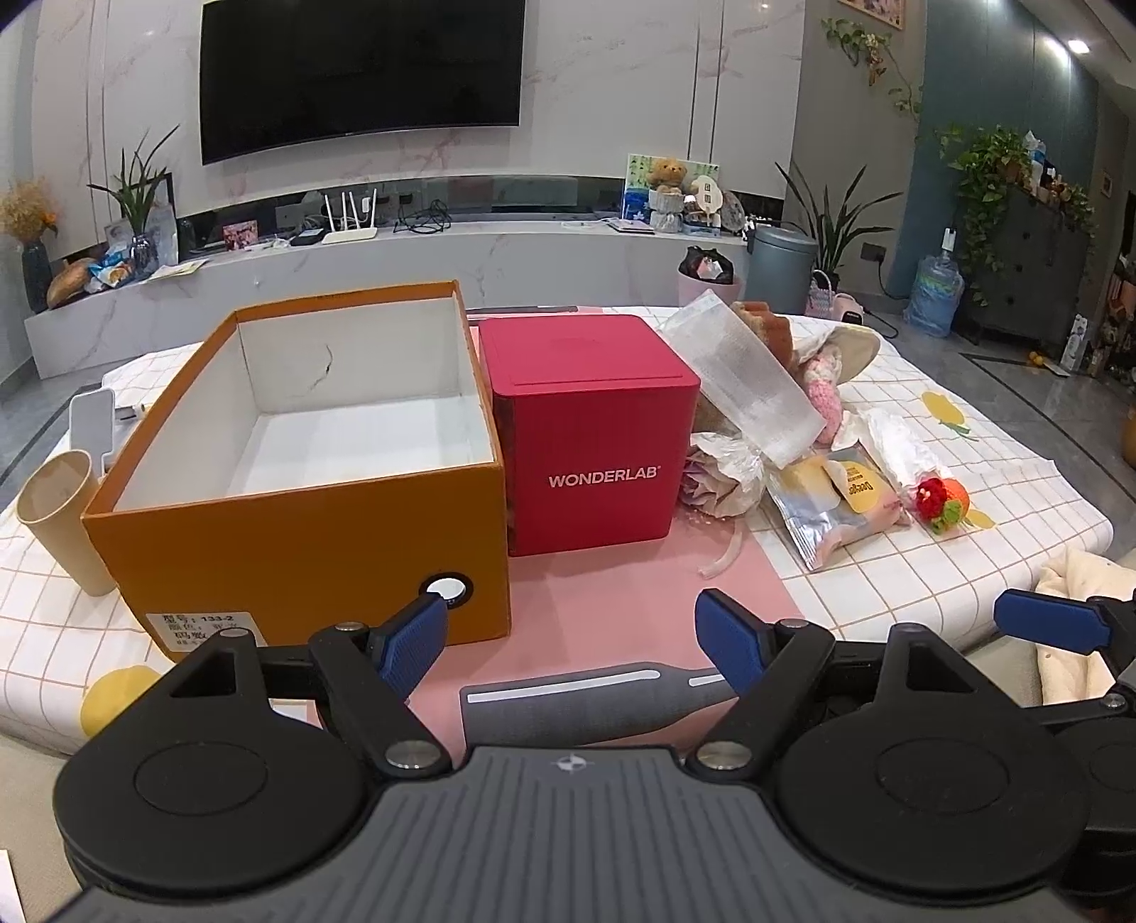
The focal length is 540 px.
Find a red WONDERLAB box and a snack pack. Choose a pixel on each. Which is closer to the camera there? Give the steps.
Red WONDERLAB box: at (597, 441), depth: about 28.8 cm
Snack pack: at (845, 505), depth: about 34.3 cm
Compare the depths: 28.8 < 34.3
Closer: red WONDERLAB box
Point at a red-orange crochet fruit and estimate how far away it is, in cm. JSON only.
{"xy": [941, 501], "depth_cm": 34.9}
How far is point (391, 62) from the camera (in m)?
1.290
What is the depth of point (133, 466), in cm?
21.0
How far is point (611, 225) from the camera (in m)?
1.773
